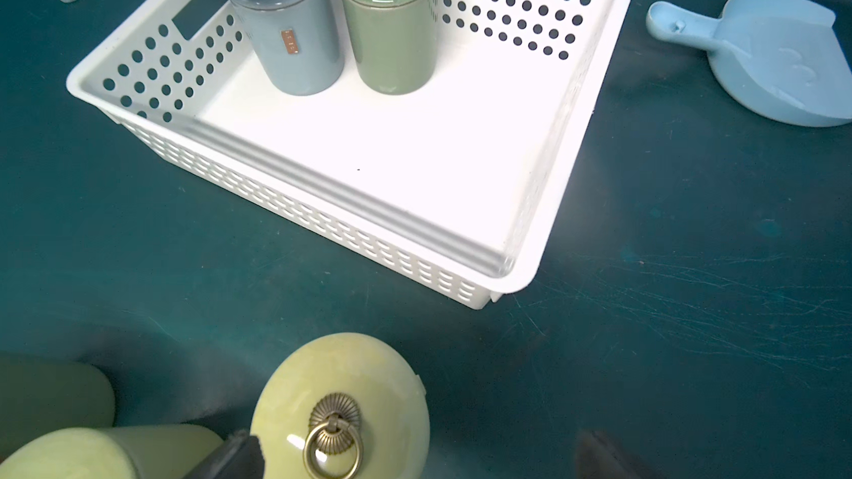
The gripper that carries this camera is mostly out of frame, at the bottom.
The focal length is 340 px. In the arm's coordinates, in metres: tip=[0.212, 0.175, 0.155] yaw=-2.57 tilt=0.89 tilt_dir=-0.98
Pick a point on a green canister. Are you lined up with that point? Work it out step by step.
Green canister: at (390, 6)
Going straight down, the gripper lands at: (417, 450)
Gap right in the picture ≈ -0.022 m
Gap up in the picture ≈ 0.282 m
Picture right, in the arm's axes = (cos(yaw), sin(yaw)) = (cos(-2.57), sin(-2.57)) = (-0.841, -0.541)
Picture up, in the arm's axes = (-sin(yaw), cos(yaw)) = (0.541, -0.841)
Move = gap right × picture right + gap up × picture up = -0.022 × (-0.841, -0.541) + 0.282 × (0.541, -0.841) = (0.171, -0.225) m
Goal = tip + move = (0.212, 0.175) + (0.171, -0.225) = (0.383, -0.050) m
Distance to move = √(0.171² + (-0.225)²) = 0.283 m
Lined up (within 0.02 m)? 0.283 ≥ 0.02, so no
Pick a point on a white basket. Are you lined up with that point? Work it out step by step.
White basket: at (428, 177)
Going straight down, the gripper lands at: (417, 450)
Gap right in the picture ≈ 0.007 m
Gap up in the picture ≈ 0.201 m
Picture right, in the arm's axes = (cos(yaw), sin(yaw)) = (cos(-2.57), sin(-2.57)) = (-0.841, -0.541)
Picture up, in the arm's axes = (-sin(yaw), cos(yaw)) = (0.541, -0.841)
Move = gap right × picture right + gap up × picture up = 0.007 × (-0.841, -0.541) + 0.201 × (0.541, -0.841) = (0.103, -0.173) m
Goal = tip + move = (0.212, 0.175) + (0.103, -0.173) = (0.315, 0.002) m
Distance to move = √(0.103² + (-0.173)²) = 0.201 m
Lined up (within 0.02 m)? 0.201 ≥ 0.02, so no
